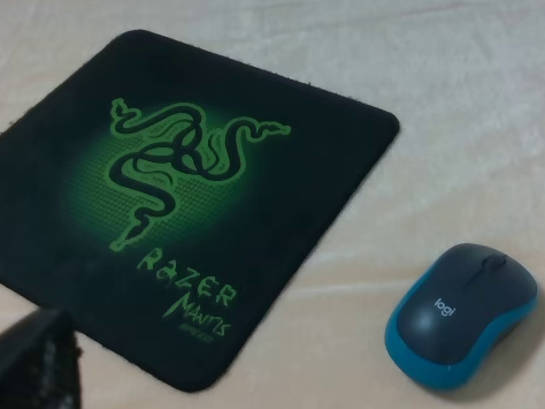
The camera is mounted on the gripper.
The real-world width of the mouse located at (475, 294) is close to 5.2 centimetres.
